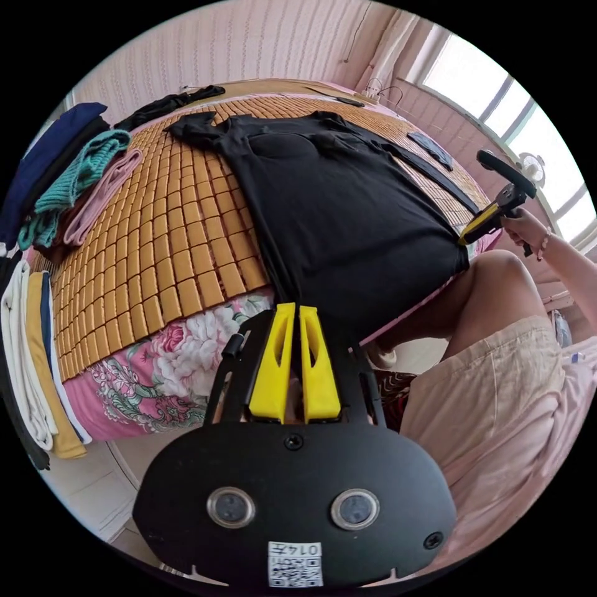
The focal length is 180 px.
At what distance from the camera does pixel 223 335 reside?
152 millimetres

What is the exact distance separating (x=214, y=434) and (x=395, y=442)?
61mm

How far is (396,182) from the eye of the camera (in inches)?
10.04

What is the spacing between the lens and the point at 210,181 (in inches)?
7.56

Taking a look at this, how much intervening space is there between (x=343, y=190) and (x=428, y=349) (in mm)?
1328

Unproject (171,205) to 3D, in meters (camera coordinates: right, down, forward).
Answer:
(-0.167, -0.129, 0.171)

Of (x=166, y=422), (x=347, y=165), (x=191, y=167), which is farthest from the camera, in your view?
(x=347, y=165)

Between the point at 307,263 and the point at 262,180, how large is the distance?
0.137 meters

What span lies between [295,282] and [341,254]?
0.062m

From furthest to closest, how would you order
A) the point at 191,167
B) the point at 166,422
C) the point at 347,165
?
the point at 347,165, the point at 191,167, the point at 166,422

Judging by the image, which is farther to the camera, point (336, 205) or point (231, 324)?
point (336, 205)

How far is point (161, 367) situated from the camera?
0.131 metres

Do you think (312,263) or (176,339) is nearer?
(176,339)

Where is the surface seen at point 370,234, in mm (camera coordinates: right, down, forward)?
(90, -89, 203)

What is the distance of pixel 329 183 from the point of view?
215 mm

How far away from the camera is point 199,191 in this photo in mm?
183

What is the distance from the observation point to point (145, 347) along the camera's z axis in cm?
13.2

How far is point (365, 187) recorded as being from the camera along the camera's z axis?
22.9 cm

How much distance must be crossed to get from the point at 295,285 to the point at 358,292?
6.9 cm

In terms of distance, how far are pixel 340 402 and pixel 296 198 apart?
0.219 meters

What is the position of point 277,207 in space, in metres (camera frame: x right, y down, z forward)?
(-0.027, -0.115, 0.189)

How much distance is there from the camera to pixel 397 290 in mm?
198

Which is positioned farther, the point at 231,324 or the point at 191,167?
the point at 191,167
